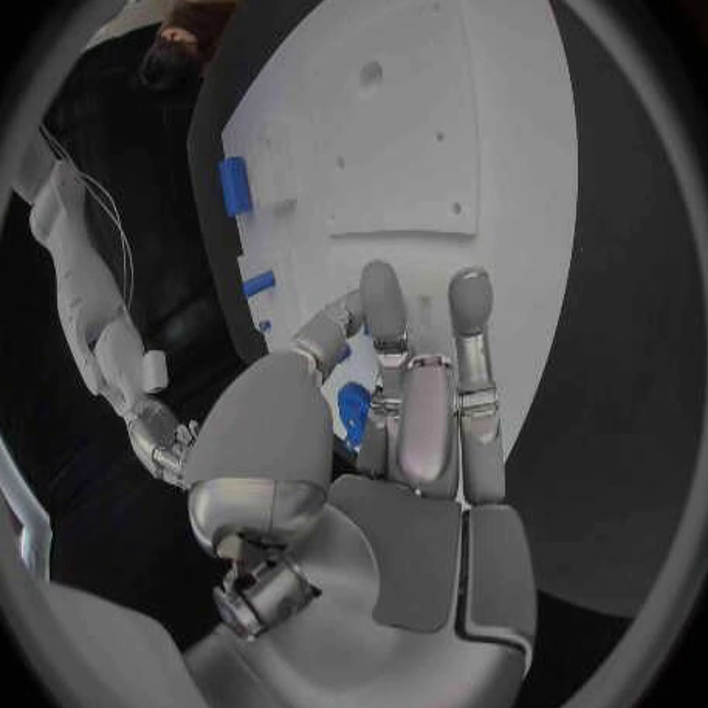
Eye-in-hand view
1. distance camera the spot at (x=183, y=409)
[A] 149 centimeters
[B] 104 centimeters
B
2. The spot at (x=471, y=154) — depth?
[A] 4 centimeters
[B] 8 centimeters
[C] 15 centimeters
B
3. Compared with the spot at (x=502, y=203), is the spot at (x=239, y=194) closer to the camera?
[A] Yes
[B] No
B
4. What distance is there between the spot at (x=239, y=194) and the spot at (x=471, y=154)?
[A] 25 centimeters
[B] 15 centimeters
A
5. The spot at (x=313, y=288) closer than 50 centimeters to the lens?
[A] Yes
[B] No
A
